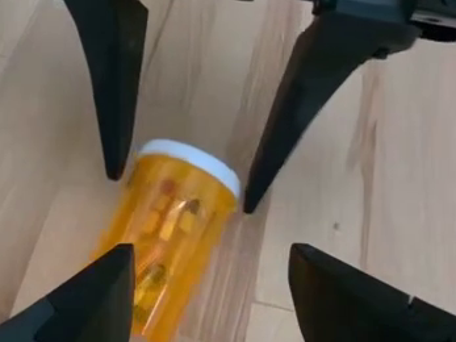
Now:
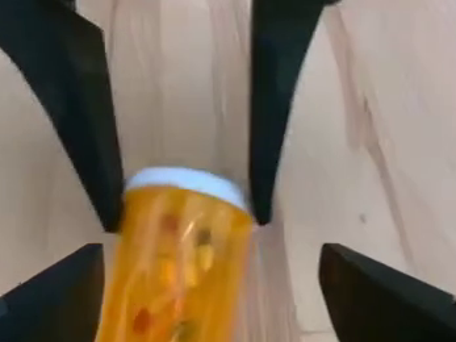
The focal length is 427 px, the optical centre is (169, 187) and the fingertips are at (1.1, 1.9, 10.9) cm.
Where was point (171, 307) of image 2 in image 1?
[153, 251]
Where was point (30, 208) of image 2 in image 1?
[58, 139]
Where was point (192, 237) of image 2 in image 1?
[183, 203]
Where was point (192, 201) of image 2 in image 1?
[193, 175]
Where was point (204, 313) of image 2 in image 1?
[179, 264]
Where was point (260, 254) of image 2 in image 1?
[240, 234]
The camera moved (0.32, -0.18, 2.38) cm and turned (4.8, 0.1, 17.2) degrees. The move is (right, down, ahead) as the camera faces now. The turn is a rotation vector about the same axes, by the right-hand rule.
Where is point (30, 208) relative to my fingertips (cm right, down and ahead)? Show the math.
Same point in image 1: (58, 139)
Lens distortion: small
With the camera's turn undone = (58, 139) rotated by (-4.8, -0.1, -17.2) degrees = (54, 209)
Parallax in x = 54 - 30 = 24 px
Pixels from centre = 54 - 169 = -115 px
Depth = (focal length * move right - pixels from centre * move ahead) / parallax = (427 * 0.32 - (-115) * 2.38) / 24 = (136.64 - (-273.7)) / 24 = 410.34 / 24 = 17.1 cm
Right of the camera = (x - centre x) * depth / focal length = (30 - 169) * 17.1 / 427 = -5.6 cm
Down from the camera = (y - centre y) * depth / focal length = (208 - 187) * 17.1 / 427 = 0.8 cm
Offset = (right, down, depth) - fingertips = (-5.6, 0.8, 17.1) - (1.1, 1.9, 10.9) = (-6.7, -1.1, 6.2) cm
Between the fingers? no
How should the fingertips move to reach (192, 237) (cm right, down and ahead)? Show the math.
Same point in image 1: (183, 203)
Lens distortion: small
With the camera's turn undone = (183, 203) rotated by (-4.8, -0.1, -17.2) degrees = (192, 234)
Parallax in y = 234 - 237 = -3 px, too small to triangulate
Estimated depth ~ 12.0 cm
Right of the camera = (x - centre x) * depth / focal length = (192 - 169) * 12.0 / 427 = 0.6 cm
Down from the camera = (y - centre y) * depth / focal length = (237 - 187) * 12.0 / 427 = 1.4 cm
Offset = (right, down, depth) - fingertips = (0.6, 1.4, 12.0) - (1.1, 1.9, 10.9) = (-0.5, -0.5, 1.1) cm
Between the fingers? maybe
